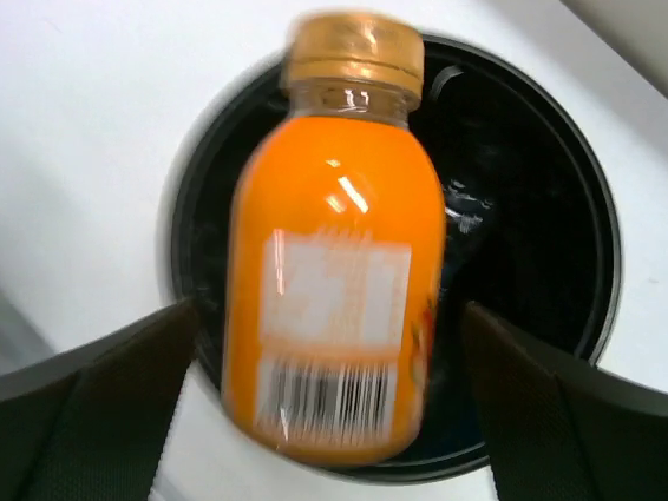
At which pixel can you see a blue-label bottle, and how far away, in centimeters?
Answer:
Not in the image
Locate the short orange bottle with one point.
Answer:
(335, 285)
Estimate the distance from the camera to the black bin at pixel (604, 263). Give it in centimeters. A rough figure will do. Number only.
Answer:
24
For this image, is the point at (379, 140) less than 6 cm away from the camera? Write 1 for yes and 0 for no.
Answer:
0
